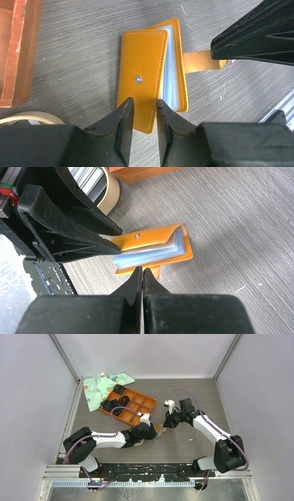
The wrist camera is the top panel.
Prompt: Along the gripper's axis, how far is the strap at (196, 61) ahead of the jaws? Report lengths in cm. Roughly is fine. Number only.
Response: 4

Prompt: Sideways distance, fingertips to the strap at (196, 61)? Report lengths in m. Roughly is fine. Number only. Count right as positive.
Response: +0.05

